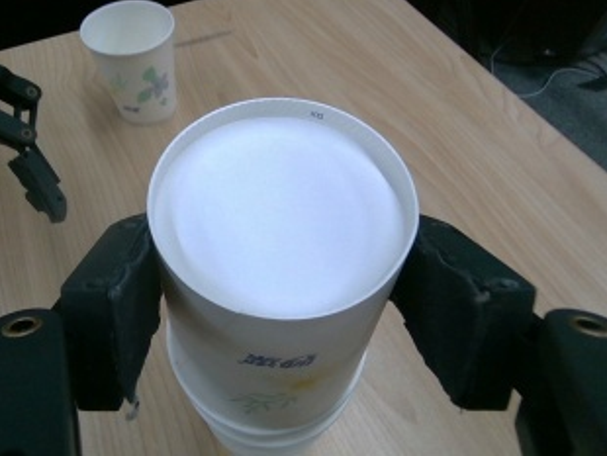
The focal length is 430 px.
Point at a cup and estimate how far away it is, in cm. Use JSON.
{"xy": [126, 30], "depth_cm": 35.7}
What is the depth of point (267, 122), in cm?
10.2
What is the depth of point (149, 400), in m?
0.25
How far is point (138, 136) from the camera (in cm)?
37.3
